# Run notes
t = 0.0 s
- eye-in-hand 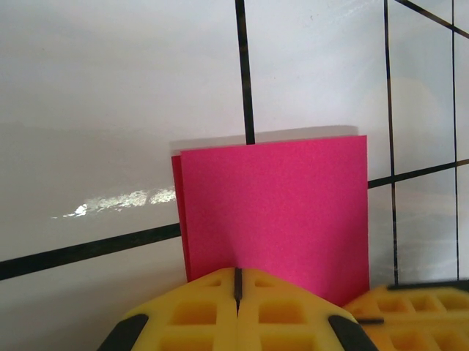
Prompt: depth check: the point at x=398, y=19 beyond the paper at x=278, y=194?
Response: yes

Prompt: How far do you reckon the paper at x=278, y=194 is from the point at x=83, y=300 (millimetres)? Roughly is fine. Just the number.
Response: 69

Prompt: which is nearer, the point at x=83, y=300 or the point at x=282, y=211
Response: point at x=83, y=300

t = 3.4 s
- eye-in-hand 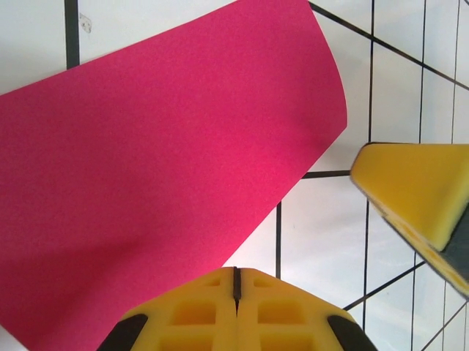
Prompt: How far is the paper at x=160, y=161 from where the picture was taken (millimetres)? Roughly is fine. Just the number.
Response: 116

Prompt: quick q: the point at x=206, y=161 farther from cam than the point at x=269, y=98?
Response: no

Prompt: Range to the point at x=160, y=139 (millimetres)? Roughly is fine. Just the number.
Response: 116

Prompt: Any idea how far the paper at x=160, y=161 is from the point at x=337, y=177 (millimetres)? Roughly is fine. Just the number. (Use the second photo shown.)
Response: 126

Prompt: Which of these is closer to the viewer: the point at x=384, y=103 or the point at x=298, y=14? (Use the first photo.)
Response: point at x=298, y=14

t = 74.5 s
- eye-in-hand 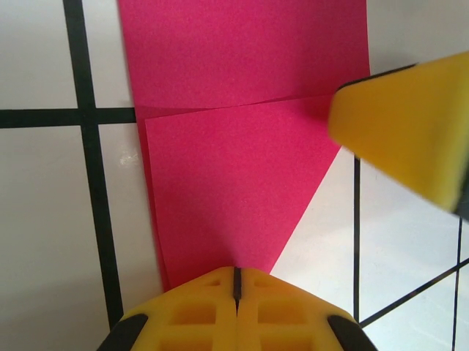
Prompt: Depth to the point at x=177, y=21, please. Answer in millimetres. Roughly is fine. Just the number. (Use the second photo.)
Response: 117

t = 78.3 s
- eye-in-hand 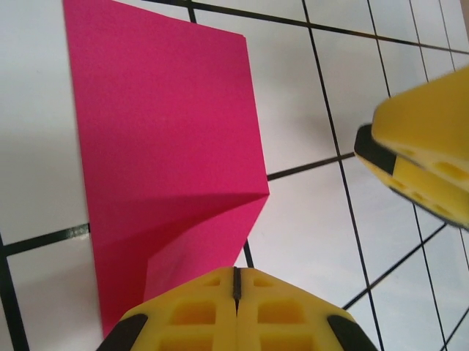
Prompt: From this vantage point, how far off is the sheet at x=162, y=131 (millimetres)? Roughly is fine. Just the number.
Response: 135

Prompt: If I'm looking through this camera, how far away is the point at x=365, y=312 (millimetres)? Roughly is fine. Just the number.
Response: 209

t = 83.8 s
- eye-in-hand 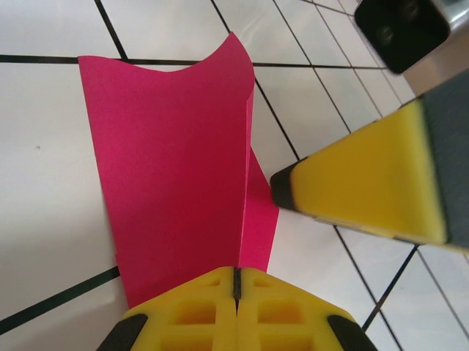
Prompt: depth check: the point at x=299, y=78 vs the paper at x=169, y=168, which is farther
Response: point at x=299, y=78

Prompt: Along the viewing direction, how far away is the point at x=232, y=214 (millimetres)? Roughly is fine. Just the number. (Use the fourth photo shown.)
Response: 152

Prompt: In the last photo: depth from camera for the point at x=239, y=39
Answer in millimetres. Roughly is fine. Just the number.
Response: 232

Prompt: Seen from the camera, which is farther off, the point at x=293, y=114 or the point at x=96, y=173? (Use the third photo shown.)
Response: point at x=293, y=114

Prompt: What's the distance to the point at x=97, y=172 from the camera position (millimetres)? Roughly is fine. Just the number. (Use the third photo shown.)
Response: 72

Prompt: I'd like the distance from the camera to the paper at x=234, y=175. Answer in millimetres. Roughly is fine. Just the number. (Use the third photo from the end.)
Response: 92

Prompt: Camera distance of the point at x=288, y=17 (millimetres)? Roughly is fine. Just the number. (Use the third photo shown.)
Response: 96

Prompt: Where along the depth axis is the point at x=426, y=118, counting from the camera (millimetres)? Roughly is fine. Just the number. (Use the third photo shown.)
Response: 64

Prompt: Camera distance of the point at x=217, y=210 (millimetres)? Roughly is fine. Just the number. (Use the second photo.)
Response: 135

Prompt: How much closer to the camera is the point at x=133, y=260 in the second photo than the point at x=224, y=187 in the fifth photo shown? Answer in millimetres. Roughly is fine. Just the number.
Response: 43

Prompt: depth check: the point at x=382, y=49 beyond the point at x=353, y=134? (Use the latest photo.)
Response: yes

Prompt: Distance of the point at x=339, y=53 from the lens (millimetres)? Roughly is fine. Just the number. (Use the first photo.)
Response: 129

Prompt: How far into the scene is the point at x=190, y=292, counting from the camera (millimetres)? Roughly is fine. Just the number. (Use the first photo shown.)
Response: 74

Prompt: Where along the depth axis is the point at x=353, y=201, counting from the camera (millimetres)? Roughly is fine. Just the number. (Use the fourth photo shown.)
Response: 217

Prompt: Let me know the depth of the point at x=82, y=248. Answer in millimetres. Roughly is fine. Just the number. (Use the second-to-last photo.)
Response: 111

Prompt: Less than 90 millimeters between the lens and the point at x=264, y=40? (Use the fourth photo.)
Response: no

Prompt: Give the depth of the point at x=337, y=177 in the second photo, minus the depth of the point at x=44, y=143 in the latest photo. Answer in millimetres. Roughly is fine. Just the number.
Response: 78

